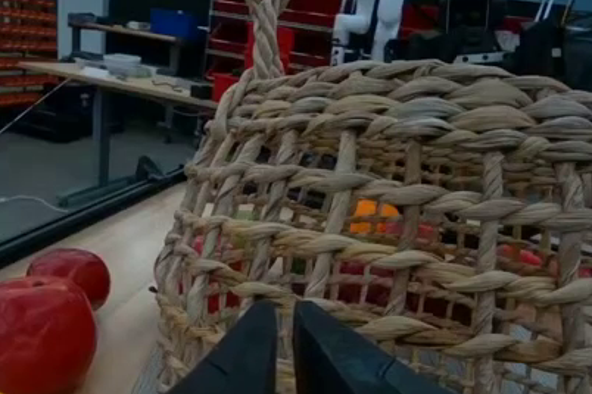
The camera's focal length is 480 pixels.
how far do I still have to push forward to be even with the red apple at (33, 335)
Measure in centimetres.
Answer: 15.0 cm
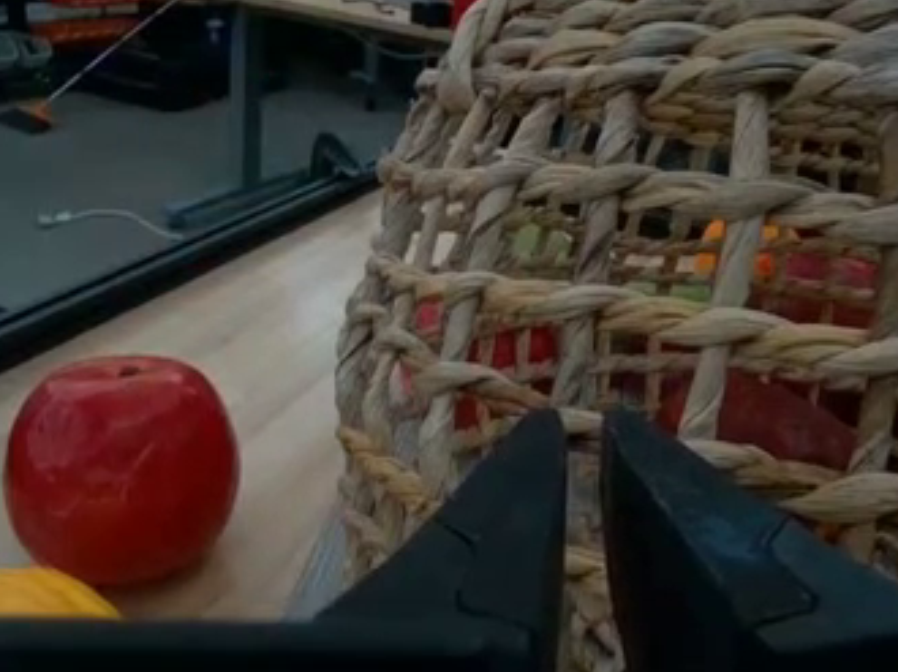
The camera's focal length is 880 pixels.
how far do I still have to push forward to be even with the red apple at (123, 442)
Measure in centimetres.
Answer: 15.8 cm
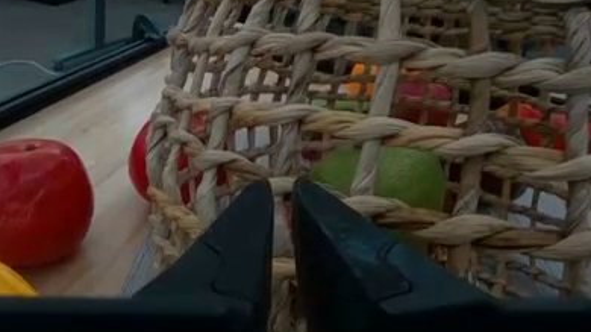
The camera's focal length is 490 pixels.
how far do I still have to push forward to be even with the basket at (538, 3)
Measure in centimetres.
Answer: 3.0 cm
